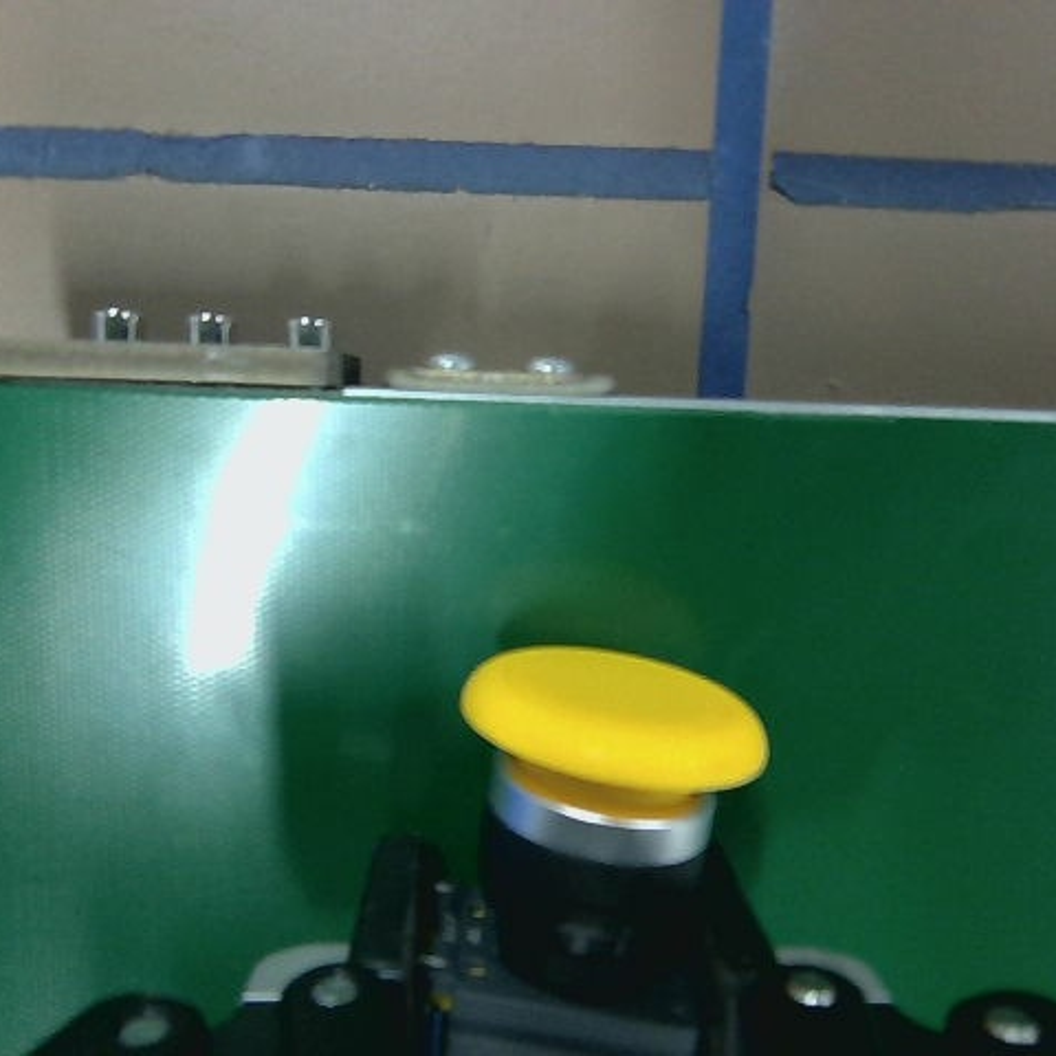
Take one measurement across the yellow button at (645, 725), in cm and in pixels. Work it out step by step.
Real size ≈ 4.1 cm
Opposite edges: (465, 690), (767, 750)
Size in the image = sqrt((767 - 465)^2 + (750 - 690)^2) = 308 px
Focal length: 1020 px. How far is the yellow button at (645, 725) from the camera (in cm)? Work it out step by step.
Distance from the camera = focal length * real size / size in the image = 1020 * 4.1 / 308 = 13.6 cm
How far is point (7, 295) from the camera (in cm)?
21.3
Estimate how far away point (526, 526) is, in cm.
15.0
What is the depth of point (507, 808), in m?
0.14
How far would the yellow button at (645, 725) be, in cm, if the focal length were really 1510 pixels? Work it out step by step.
Distance from the camera = focal length * real size / size in the image = 1510 * 4.1 / 308 = 20.1 cm
